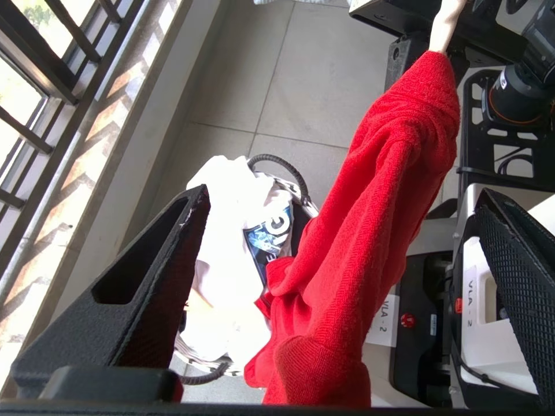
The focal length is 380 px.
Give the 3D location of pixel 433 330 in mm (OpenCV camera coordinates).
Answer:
(314, 247, 723)

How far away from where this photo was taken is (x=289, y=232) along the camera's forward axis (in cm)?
72.2

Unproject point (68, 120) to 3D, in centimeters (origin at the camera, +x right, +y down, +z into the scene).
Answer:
(-47.6, -20.1, 90.4)

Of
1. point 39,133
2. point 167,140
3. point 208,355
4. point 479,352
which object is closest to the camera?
point 479,352

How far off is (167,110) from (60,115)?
0.328m

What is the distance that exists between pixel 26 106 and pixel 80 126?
11.0 cm

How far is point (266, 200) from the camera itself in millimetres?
762

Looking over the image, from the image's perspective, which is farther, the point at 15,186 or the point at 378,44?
the point at 378,44

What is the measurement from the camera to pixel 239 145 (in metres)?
1.224

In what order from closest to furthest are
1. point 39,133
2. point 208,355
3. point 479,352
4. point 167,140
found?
1. point 479,352
2. point 208,355
3. point 39,133
4. point 167,140

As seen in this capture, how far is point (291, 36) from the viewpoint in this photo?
4.587ft

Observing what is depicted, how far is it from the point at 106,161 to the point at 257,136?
45.9 cm

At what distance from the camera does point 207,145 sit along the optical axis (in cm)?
123.5

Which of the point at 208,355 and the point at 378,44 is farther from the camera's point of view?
the point at 378,44

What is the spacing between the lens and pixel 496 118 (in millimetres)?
573

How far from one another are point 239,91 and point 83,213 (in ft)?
2.159

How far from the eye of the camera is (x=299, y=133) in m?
1.222

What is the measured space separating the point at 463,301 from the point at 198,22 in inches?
47.99

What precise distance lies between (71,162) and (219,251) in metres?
0.484

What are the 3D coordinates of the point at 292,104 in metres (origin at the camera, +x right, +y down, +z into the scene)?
(0.054, -0.347, 1.271)

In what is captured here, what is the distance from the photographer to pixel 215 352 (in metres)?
0.685

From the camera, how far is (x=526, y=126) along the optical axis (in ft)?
1.840

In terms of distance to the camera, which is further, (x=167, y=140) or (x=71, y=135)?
(x=167, y=140)
